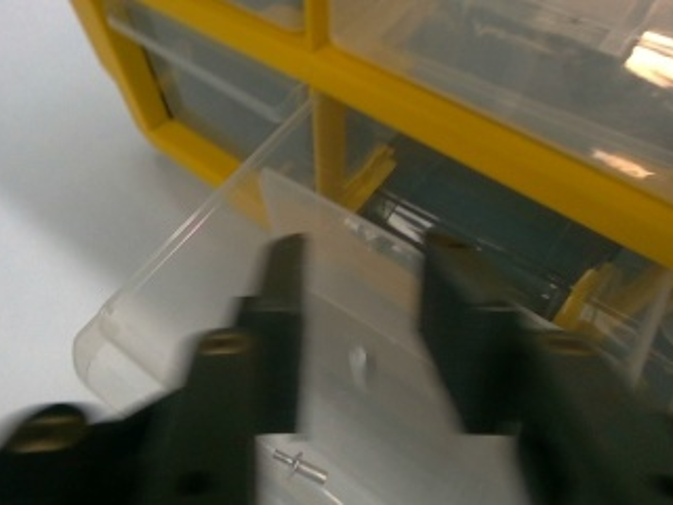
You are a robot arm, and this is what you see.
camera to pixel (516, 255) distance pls 22.2cm.
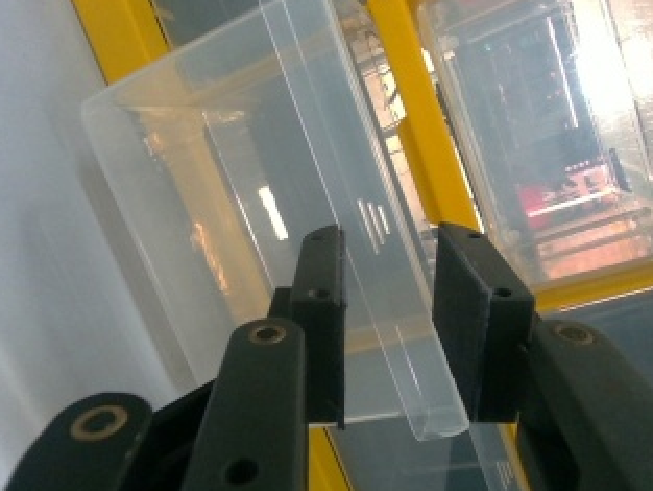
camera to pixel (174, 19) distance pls 18.7cm.
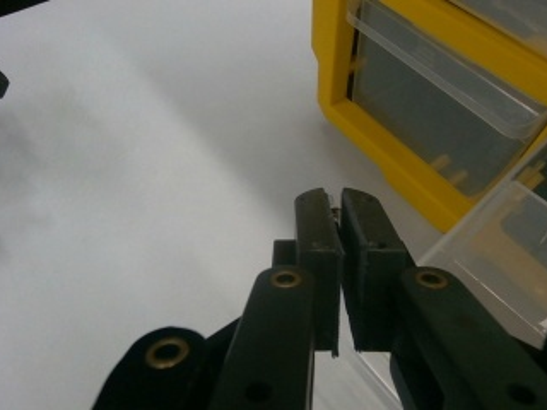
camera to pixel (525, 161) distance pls 13.0cm.
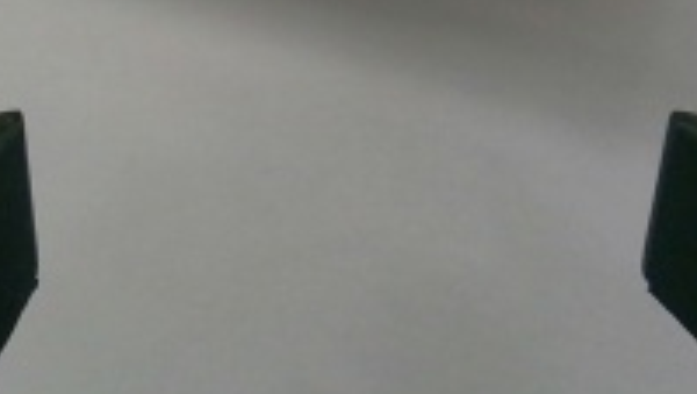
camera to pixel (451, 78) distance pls 20.5cm.
